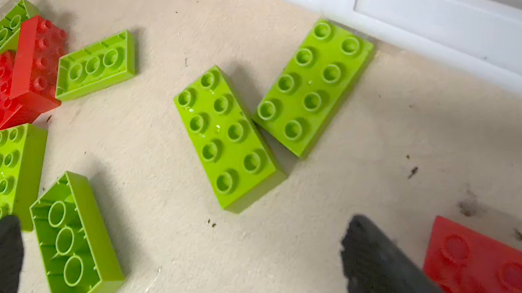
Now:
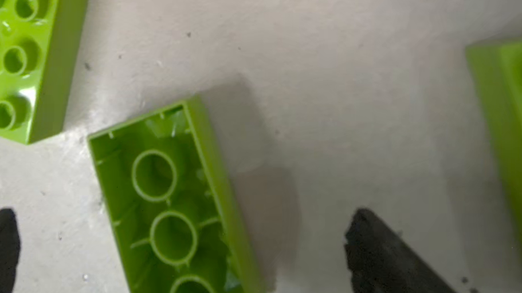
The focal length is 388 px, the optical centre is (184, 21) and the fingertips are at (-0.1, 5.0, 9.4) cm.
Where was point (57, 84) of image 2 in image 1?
[24, 196]
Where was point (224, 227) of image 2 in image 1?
[84, 229]
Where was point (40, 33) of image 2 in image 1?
[15, 171]
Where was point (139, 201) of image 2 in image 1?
[52, 230]
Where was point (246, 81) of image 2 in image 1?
[109, 164]
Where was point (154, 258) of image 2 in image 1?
[57, 254]
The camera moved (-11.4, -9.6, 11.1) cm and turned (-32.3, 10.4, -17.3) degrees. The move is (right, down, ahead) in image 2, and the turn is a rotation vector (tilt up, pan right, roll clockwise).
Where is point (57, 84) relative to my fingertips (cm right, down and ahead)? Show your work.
In image 1: (24, 196)
Lens distortion: small, but non-square pixels can throw off triangulation
Depth by eye ≈ 12.9 cm
Right of the camera = (x - centre x) · depth / focal length = (57 - 184) · 12.9 / 388 = -4.2 cm
Down from the camera = (y - centre y) · depth / focal length = (84 - 21) · 12.9 / 388 = 2.1 cm
From the fingertips = (right, down, depth) - fingertips = (-4.2, 2.1, 12.9) - (-0.1, 5.0, 9.4) = (-4.1, -2.9, 3.5) cm
If I closed now, would that point be between the fingertips? no
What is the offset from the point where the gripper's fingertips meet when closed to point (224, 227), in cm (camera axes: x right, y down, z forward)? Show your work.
In image 1: (84, 229)
Lens distortion: small
Corrected for the turn = (84, 229) rotated by (32.3, -10.4, 17.3) degrees = (-6, -46)
Shift in y = -46 - 227 = -273 px
Pixels from centre = -46 - 21 = -67 px
Depth = (focal length · move down - pixels from centre · move ahead) / shift = (388 · (-9.6) - (-67) · 11.1) / (-273) = (-3724.8 - (-743.7)) / (-273) = -2981.1 / (-273) = 10.9 cm
Right of the camera ≈ 1.1 cm
Down from the camera ≈ 5.4 cm
From the fingertips = (right, down, depth) - fingertips = (1.1, 5.4, 10.9) - (-0.1, 5.0, 9.4) = (1.2, 0.4, 1.5) cm
If I closed now, would that point be between the fingertips? maybe
